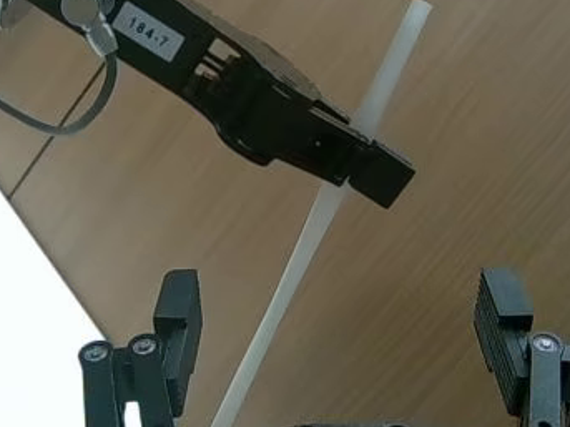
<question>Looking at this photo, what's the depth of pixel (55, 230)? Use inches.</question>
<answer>32.7 inches</answer>
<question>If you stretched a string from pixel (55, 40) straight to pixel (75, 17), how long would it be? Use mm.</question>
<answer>1003 millimetres</answer>
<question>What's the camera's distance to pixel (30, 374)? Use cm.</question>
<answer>51.7 centimetres</answer>
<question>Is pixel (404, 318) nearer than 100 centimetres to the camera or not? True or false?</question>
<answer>true</answer>
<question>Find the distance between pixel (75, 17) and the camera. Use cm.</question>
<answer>18.2 centimetres</answer>
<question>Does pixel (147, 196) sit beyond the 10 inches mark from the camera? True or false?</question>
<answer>true</answer>
